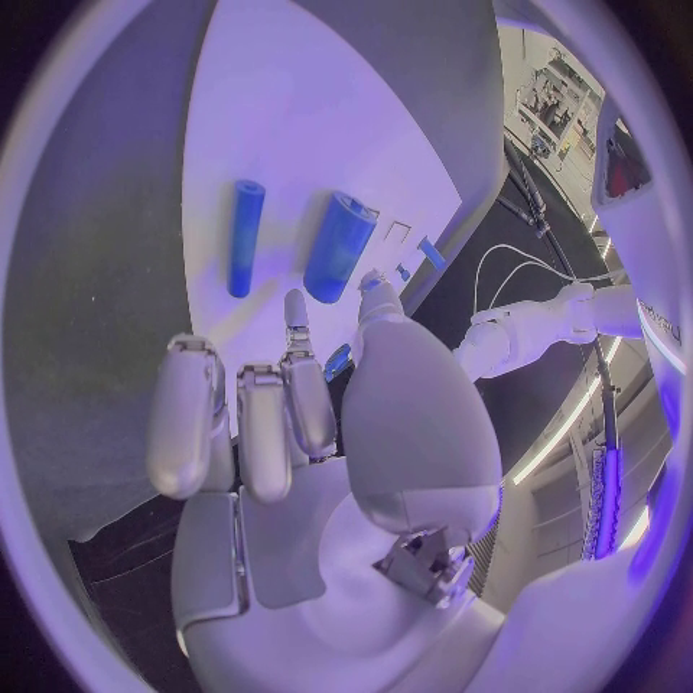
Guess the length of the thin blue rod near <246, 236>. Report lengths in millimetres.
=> 51 millimetres.
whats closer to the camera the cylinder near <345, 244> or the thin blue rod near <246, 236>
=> The thin blue rod is in front.
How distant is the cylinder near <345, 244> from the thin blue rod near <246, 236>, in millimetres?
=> Roughly 58 millimetres.
